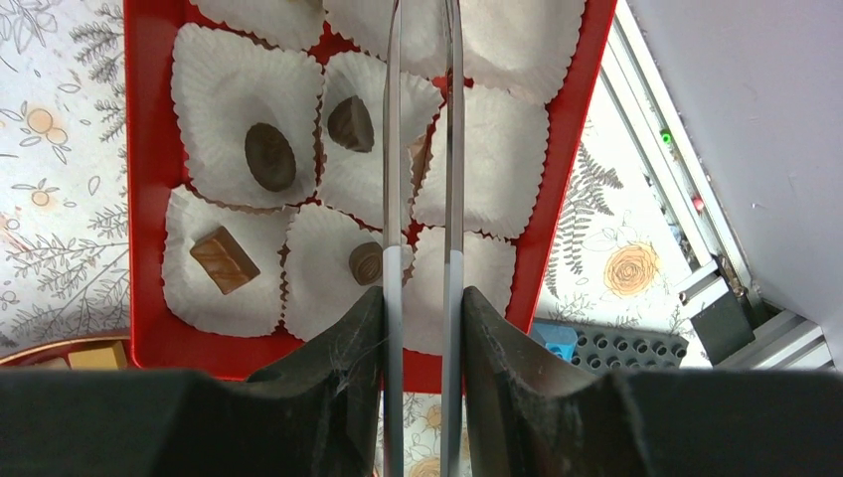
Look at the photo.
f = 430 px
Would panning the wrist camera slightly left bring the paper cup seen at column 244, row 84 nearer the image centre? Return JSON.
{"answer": "yes"}
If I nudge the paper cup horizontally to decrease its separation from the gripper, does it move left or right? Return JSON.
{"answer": "right"}
